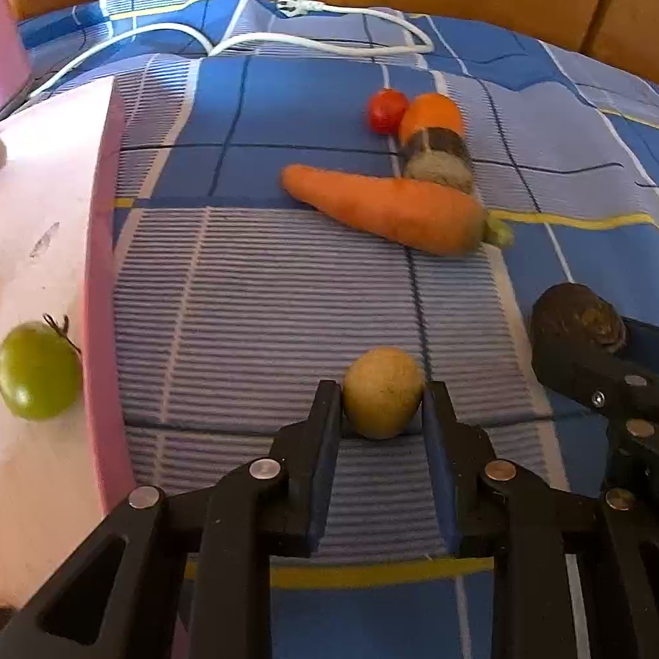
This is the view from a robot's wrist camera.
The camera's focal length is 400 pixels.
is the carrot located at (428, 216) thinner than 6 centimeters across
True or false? True.
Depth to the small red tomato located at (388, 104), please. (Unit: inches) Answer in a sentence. The distance from the camera to the small red tomato located at (388, 104) is 8.5 inches.
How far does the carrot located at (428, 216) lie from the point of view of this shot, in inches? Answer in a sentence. In camera coordinates, the carrot located at (428, 216) has a depth of 6.3 inches.
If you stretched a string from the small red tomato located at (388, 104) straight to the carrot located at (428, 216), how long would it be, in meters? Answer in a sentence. The distance of the small red tomato located at (388, 104) from the carrot located at (428, 216) is about 0.096 meters.
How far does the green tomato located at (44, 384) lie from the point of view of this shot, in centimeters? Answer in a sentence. The green tomato located at (44, 384) lies at roughly 8.8 centimeters from the camera.
